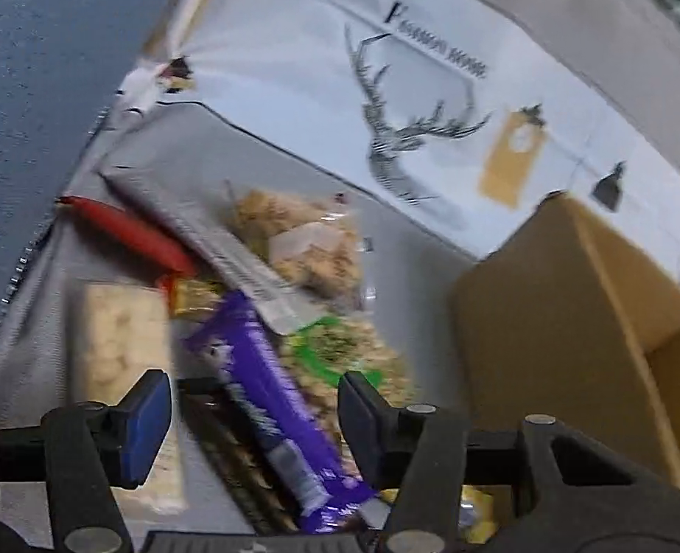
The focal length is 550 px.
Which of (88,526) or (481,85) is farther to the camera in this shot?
(481,85)

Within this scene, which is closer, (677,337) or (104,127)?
(104,127)

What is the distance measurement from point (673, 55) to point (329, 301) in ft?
2.121

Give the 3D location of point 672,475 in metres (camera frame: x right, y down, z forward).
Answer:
(0.167, 0.098, 0.221)

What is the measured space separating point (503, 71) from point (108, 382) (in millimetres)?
543

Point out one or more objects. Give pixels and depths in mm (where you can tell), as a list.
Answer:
- printed backrest cover (420, 54): 556 mm
- red packet (132, 231): 275 mm
- pale cracker pack (124, 349): 221 mm
- purple bar (264, 400): 235 mm
- open cardboard box (641, 341)

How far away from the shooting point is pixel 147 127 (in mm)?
370

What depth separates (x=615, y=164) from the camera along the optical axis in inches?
26.22

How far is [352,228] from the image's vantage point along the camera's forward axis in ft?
1.136

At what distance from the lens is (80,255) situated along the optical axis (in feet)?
0.852

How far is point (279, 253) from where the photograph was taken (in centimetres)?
32.1

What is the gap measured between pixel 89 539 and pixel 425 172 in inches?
22.06

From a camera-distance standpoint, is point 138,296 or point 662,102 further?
point 662,102

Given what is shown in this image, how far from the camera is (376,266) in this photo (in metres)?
0.423

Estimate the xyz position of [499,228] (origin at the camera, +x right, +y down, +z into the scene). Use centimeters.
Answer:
(18.5, -5.4, 61.3)

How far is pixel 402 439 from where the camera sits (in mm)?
101

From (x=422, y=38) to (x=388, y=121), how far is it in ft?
0.327

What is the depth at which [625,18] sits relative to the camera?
579 mm
